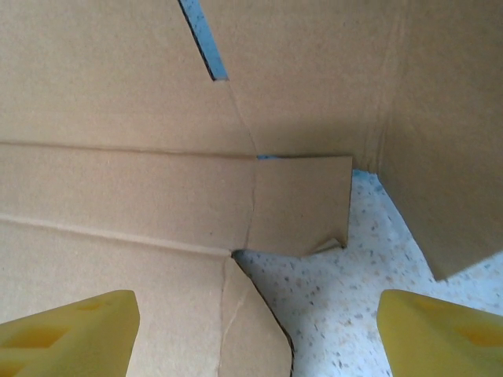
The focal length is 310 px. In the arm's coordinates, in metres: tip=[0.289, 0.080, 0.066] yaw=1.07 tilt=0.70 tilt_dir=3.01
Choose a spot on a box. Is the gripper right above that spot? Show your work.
Box: pixel (128, 149)
Spot straight below the gripper: (290, 285)
Gap right in the picture: about -0.095 m
Gap up in the picture: about 0.077 m
Picture right, in the arm's axes = (cos(yaw), sin(yaw)) = (cos(1.07), sin(1.07)) = (0.480, 0.877)
Picture up, in the arm's axes = (-sin(yaw), cos(yaw)) = (-0.877, 0.480)
Move = gap right * picture right + gap up * picture up = -0.095 * (0.480, 0.877) + 0.077 * (-0.877, 0.480) = (-0.113, -0.046) m
Target = tip + move = (0.289, 0.080) + (-0.113, -0.046) = (0.176, 0.034) m
Length of the move = sqrt((-0.113)^2 + (-0.046)^2) = 0.122 m
Lined up (within 0.02 m)? 0.122 >= 0.02, so no
